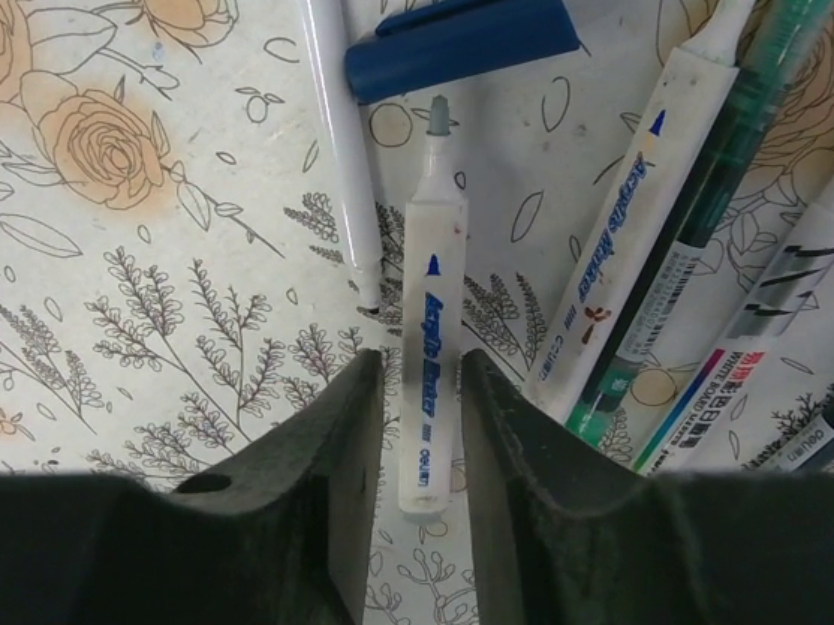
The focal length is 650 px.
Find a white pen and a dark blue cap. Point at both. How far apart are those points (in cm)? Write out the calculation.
White pen: pixel (807, 255), depth ≈ 12.9 cm
Dark blue cap: pixel (494, 27), depth ≈ 11.5 cm
Difference across the image ≈ 7.6 cm
Depth difference = 12.9 - 11.5 = 1.4 cm
Straight-line distance = sqrt(difference across the image^2 + depth difference^2) = sqrt(7.6^2 + 1.4^2) = 7.7 cm
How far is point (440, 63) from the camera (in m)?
0.118
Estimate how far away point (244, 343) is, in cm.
16.4
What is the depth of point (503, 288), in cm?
15.0
